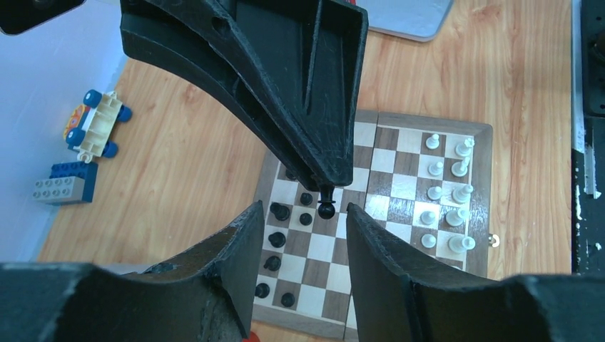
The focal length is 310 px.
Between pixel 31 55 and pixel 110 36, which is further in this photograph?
pixel 110 36

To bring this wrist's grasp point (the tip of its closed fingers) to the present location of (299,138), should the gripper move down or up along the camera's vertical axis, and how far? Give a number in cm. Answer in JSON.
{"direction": "up", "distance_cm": 3.2}

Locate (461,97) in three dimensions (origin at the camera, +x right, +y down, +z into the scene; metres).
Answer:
(0.216, -0.109, 0.433)

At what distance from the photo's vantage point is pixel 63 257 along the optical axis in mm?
452

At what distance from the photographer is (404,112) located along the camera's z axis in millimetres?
439

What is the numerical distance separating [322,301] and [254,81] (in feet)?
0.974

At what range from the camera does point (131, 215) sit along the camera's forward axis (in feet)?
1.497

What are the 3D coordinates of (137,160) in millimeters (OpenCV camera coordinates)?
(-270, -21, 485)

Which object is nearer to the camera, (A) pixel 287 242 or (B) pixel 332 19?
(B) pixel 332 19

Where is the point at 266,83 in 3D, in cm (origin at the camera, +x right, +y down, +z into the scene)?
(-1.7, -3.6, 12.4)

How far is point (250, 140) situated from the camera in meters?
0.464

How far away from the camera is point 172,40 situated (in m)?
0.140

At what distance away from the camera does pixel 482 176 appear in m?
0.371

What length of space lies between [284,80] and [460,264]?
314mm

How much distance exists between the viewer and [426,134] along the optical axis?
397mm

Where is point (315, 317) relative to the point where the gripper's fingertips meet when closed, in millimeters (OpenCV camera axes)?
(10, 146, 202)

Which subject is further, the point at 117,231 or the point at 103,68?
the point at 103,68

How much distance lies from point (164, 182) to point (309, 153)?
39.9 centimetres

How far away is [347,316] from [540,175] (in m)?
0.297

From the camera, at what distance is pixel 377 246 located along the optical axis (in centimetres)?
9.3

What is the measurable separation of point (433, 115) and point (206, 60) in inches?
14.39

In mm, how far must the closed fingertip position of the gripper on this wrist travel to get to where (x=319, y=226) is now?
239

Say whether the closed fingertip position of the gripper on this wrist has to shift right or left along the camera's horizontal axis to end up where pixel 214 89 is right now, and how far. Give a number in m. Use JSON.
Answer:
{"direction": "left", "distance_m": 0.044}

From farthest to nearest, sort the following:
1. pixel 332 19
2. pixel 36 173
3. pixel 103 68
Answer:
pixel 103 68 → pixel 36 173 → pixel 332 19

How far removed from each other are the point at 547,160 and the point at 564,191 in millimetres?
42

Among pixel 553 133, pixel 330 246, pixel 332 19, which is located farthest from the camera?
pixel 553 133

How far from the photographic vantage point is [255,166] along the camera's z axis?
0.449 meters
